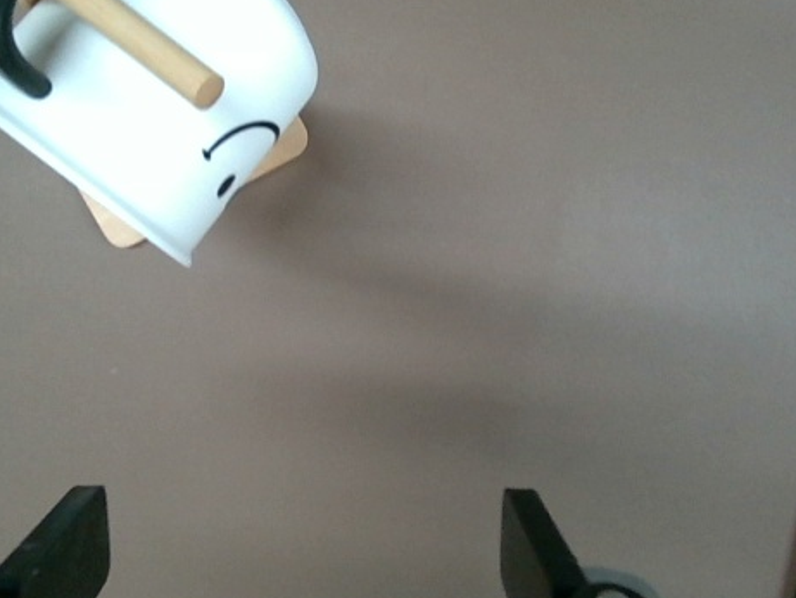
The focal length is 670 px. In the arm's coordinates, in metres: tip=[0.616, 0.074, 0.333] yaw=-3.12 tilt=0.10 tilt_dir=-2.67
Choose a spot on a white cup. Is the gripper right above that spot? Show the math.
White cup: pixel (163, 161)
Where the gripper would land: (293, 336)
Offset right in the image ≈ -0.039 m
Offset up in the image ≈ 0.095 m
Image right, in the arm's axes = (cos(yaw), sin(yaw)) = (cos(-3.12), sin(-3.12)) = (-1.000, -0.022)
Image up, in the arm's axes = (-sin(yaw), cos(yaw)) = (0.022, -1.000)
Move = offset right * image right + offset up * image up = -0.039 * (-1.000, -0.022) + 0.095 * (0.022, -1.000) = (0.041, -0.094) m
Target = tip + move = (0.616, 0.074) + (0.041, -0.094) = (0.657, -0.020) m
Distance to move = sqrt(0.041^2 + (-0.094)^2) = 0.103 m
Lined up (within 0.02 m)? 0.103 >= 0.02, so no
